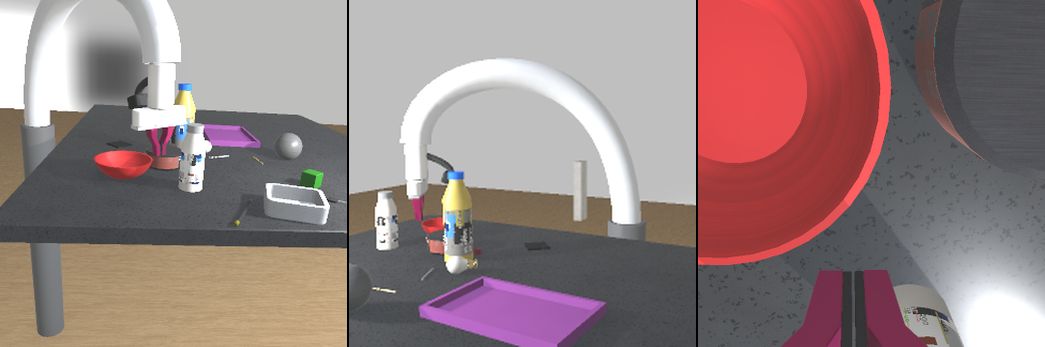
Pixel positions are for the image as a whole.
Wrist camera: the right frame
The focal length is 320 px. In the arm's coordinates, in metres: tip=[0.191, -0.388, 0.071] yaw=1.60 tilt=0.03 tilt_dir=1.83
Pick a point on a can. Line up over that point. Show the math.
Can: at (1041, 80)
Going straight down, the gripper lands at: (849, 209)
Error right in the image ≈ 0.054 m
Error up in the image ≈ 0.057 m
Image right, in the arm's axes = (cos(yaw), sin(yaw)) = (cos(1.60), sin(1.60)) = (-0.029, 1.000)
Image up, in the arm's axes = (-sin(yaw), cos(yaw)) = (-1.000, -0.029)
Move = error right × image right + error up × image up = 0.054 × (-0.029, 1.000) + 0.057 × (-1.000, -0.029) = (-0.059, 0.052) m
Goal = tip + move = (0.191, -0.388) + (-0.059, 0.052) = (0.132, -0.336) m
Distance to move = √((-0.059)² + 0.052²) = 0.079 m
Lined up already (within 0.02 m)? 0.079 ≥ 0.02, so no
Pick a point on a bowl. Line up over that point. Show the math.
Bowl: at (710, 120)
Going straight down, the gripper lands at: (849, 209)
Error right in the image ≈ -0.053 m
Error up in the image ≈ 0.042 m
Image right, in the arm's axes = (cos(yaw), sin(yaw)) = (cos(1.60), sin(1.60)) = (-0.029, 1.000)
Image up, in the arm's axes = (-sin(yaw), cos(yaw)) = (-1.000, -0.029)
Move = error right × image right + error up × image up = -0.053 × (-0.029, 1.000) + 0.042 × (-1.000, -0.029) = (-0.040, -0.054) m
Goal = tip + move = (0.191, -0.388) + (-0.040, -0.054) = (0.151, -0.442) m
Distance to move = √((-0.040)² + (-0.054)²) = 0.067 m
Lined up already (within 0.02 m)? 0.067 ≥ 0.02, so no
